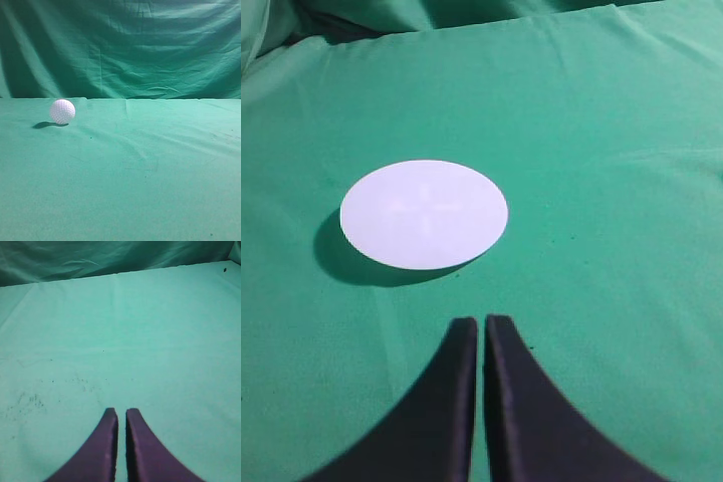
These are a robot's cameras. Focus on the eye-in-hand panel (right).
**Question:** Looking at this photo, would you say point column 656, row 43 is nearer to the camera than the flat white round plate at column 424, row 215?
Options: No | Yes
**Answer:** No

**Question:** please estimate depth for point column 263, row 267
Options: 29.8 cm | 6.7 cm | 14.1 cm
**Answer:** 29.8 cm

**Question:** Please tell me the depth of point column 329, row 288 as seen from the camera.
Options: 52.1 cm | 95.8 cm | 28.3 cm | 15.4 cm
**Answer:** 28.3 cm

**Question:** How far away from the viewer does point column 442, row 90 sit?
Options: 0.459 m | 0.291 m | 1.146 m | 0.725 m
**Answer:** 0.459 m

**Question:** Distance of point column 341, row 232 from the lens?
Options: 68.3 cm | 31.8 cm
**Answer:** 31.8 cm

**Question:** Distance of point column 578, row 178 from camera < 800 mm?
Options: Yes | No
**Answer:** Yes

